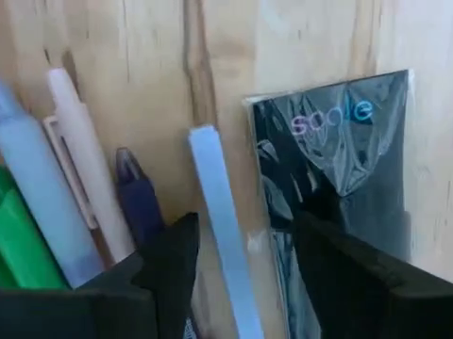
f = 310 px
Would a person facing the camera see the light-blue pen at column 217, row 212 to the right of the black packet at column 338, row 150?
yes
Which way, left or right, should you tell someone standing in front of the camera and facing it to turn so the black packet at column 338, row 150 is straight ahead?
left
